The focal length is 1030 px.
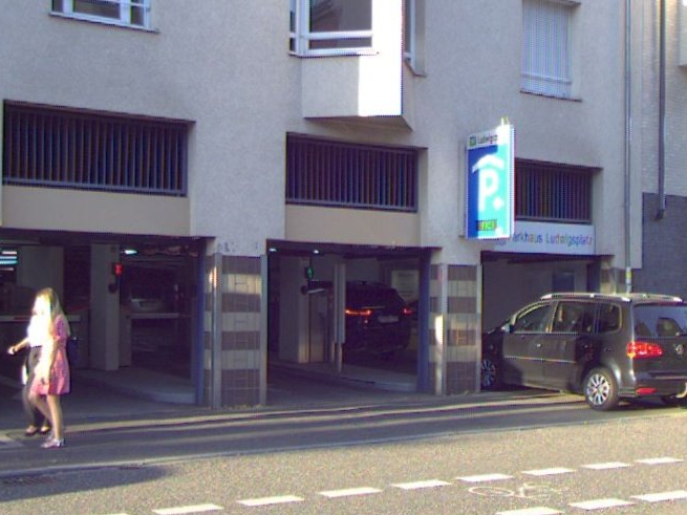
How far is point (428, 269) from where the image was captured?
54.3 ft

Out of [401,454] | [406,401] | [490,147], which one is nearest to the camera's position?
[401,454]

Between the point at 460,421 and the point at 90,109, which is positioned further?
the point at 90,109

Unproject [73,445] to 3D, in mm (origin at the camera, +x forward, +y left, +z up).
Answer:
(10656, 2800, -1875)

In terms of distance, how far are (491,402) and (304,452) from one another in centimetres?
503

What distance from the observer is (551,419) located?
43.0ft

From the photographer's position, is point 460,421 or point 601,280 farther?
point 601,280

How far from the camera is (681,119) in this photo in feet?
65.1

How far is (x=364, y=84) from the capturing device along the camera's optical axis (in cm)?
1476

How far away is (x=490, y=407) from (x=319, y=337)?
7.02m

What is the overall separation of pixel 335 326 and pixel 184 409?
221 inches

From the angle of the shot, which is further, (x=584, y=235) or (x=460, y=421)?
(x=584, y=235)

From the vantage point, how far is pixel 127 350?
62.6 ft

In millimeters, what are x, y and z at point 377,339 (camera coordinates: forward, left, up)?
(21246, -689, -1633)

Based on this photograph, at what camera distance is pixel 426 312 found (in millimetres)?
16513

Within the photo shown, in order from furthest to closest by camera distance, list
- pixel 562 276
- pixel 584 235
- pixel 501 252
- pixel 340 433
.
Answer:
pixel 501 252, pixel 562 276, pixel 584 235, pixel 340 433

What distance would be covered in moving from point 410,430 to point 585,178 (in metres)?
8.09

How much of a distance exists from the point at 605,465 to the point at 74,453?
512cm

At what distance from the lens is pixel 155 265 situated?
142 feet

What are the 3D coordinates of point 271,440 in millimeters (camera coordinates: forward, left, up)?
(11243, 785, -1926)

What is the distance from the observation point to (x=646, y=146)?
1927 centimetres

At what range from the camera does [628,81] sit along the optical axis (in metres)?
19.0

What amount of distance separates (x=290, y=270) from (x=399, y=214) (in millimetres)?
4857
